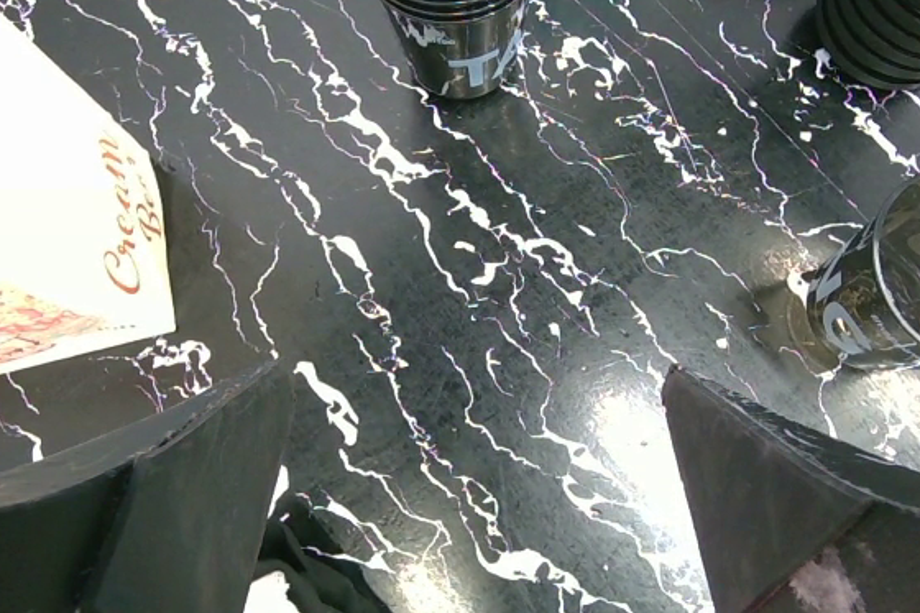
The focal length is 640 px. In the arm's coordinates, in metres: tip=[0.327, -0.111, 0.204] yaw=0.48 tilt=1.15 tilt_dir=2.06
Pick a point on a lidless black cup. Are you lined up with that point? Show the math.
Lidless black cup: at (917, 290)
Spot straight below the gripper: (493, 440)
Offset right in the picture: about 0.210 m
Offset up in the picture: about 0.072 m
Picture right, in the arm's axes = (cos(yaw), sin(yaw)) = (cos(0.48), sin(0.48)) = (0.887, 0.462)
Picture up, in the arm's axes = (-sin(yaw), cos(yaw)) = (-0.462, 0.887)
Move = offset right * picture right + offset up * picture up = 0.210 * (0.887, 0.462) + 0.072 * (-0.462, 0.887) = (0.153, 0.161) m
New position = tip + move = (0.327, -0.111) + (0.153, 0.161) = (0.480, 0.050) m
Distance to move = sqrt(0.153^2 + 0.161^2) = 0.222 m
Lined up (within 0.02 m)? 0.222 >= 0.02, so no
